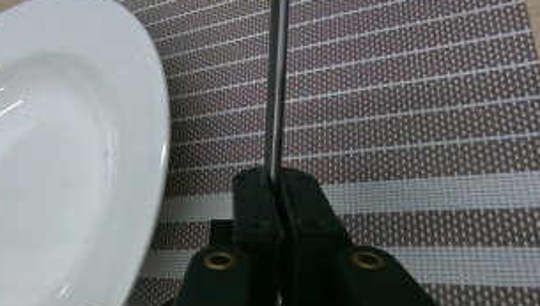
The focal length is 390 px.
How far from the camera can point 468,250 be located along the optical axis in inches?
4.71

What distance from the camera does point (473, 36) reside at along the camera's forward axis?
0.15 metres

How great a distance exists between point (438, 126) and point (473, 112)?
1.2 cm

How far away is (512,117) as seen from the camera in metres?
0.13

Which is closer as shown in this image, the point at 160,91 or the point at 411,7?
the point at 160,91

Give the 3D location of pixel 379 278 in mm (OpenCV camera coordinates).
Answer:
(19, 22, 67)

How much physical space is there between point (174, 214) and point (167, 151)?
0.04m

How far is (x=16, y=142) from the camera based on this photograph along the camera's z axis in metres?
0.20

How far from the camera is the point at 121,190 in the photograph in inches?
5.34

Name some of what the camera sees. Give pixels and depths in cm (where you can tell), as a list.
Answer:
- placemat [429,94]: 14.3 cm
- white plate [13,181]: 19.0 cm
- thin metal utensil [275,68]

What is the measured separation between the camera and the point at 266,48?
0.18m

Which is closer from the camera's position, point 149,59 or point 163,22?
point 149,59

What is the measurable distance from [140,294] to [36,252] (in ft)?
0.20

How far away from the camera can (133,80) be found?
15.0 cm

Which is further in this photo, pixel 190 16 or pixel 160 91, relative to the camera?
pixel 190 16

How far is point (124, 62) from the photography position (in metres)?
0.16

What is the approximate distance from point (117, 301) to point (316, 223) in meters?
0.07

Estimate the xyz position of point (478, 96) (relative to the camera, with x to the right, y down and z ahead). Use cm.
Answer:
(7.0, -1.9, 13.7)
